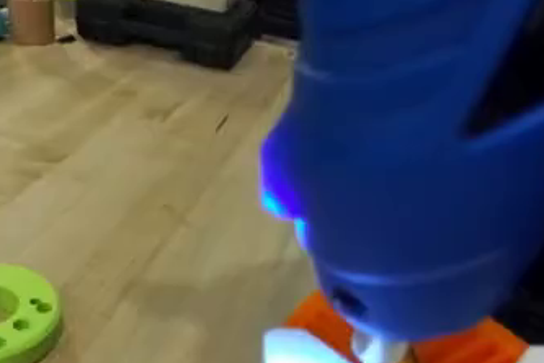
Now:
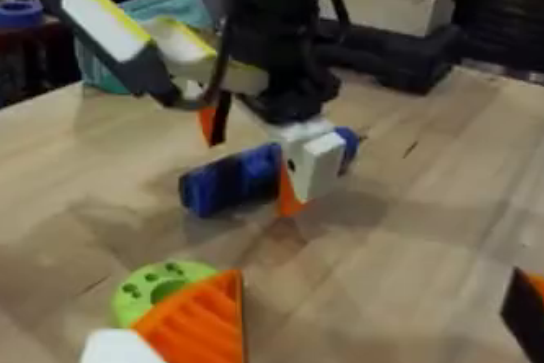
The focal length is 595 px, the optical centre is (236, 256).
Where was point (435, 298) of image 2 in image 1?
[259, 271]
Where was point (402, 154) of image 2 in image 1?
[214, 130]
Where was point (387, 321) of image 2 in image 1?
[216, 300]
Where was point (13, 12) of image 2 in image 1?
out of view
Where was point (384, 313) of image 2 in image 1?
[212, 292]
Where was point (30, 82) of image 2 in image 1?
out of view
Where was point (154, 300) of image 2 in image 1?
out of view
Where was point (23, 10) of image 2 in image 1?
out of view
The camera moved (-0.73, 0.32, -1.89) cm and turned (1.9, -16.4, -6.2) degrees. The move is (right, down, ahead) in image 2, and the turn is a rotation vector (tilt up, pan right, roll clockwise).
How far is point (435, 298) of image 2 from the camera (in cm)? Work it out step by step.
Match in image 1: (259, 271)
Lens distortion: small
Corrected for the turn = (259, 271) rotated by (-1.9, 16.4, 6.2) degrees = (433, 304)
Shift in y = 304 - 298 = 6 px, too small to triangulate
Depth by eye ≈ 45.0 cm
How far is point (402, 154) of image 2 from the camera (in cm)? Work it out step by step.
Match in image 1: (214, 130)
Lens distortion: small
Corrected for the turn = (214, 130) rotated by (-1.9, 16.4, 6.2) degrees = (400, 154)
Shift in x = 400 - 402 = -2 px, too small to triangulate
Depth by eye ≈ 65.3 cm
